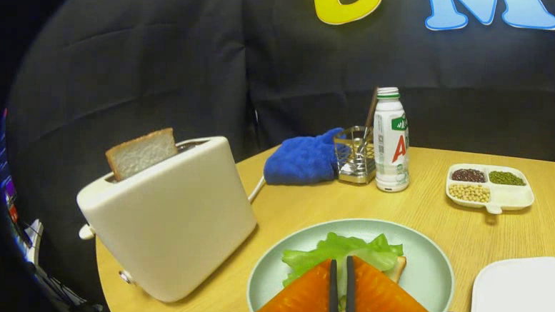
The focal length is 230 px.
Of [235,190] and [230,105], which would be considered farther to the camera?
[230,105]

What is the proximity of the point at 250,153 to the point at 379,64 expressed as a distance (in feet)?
2.644

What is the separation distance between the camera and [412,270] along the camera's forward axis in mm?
179

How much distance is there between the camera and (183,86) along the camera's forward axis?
3.026ft

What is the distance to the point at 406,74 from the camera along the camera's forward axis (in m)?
0.507

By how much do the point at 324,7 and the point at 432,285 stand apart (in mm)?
875

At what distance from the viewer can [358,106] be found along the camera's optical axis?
66.5cm

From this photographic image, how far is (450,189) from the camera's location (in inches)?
11.78

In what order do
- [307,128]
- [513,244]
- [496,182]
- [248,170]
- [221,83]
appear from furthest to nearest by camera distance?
[221,83], [307,128], [248,170], [496,182], [513,244]

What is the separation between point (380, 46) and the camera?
1.768 ft

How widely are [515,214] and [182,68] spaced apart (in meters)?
1.161

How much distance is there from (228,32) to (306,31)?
0.453 m

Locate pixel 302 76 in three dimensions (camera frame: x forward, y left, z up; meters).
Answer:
(0.810, -0.077, 0.332)

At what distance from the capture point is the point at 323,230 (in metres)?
0.281

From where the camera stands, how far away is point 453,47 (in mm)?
374

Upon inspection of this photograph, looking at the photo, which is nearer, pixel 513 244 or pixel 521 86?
pixel 513 244

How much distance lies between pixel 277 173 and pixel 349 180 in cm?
16.0

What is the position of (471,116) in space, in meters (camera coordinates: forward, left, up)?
(0.401, -0.438, 0.117)

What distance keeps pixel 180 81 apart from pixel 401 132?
90.8 centimetres

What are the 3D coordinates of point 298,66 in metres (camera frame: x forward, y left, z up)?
(0.809, -0.061, 0.377)

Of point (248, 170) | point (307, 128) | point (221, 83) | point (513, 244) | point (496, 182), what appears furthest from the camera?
point (221, 83)

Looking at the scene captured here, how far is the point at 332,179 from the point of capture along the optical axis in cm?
47.7
